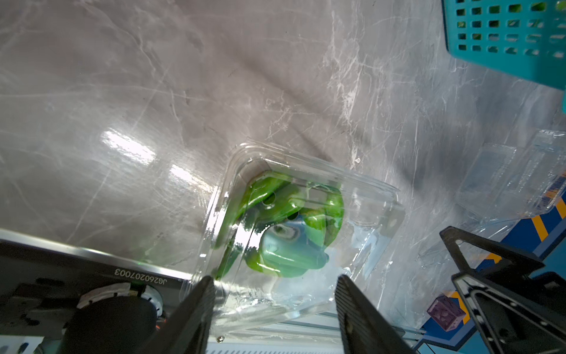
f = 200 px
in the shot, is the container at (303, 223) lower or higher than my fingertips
Higher
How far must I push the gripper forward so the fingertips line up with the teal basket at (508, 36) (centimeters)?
13.1 centimeters
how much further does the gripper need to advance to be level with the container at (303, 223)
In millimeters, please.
84 millimeters
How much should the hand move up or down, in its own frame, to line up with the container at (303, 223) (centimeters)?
3.4 centimeters down
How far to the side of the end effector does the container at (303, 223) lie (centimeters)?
2.5 centimeters to the right
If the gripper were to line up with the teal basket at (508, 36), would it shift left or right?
Right
